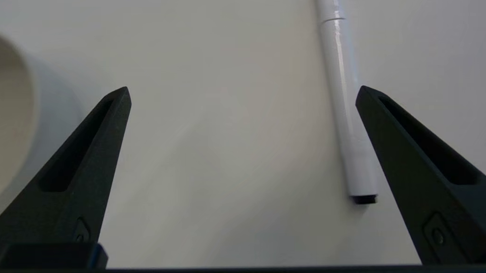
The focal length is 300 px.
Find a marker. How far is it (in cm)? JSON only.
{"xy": [357, 153], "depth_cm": 18.3}
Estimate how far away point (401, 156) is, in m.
0.090
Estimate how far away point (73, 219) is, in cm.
7.1
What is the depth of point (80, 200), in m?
0.074
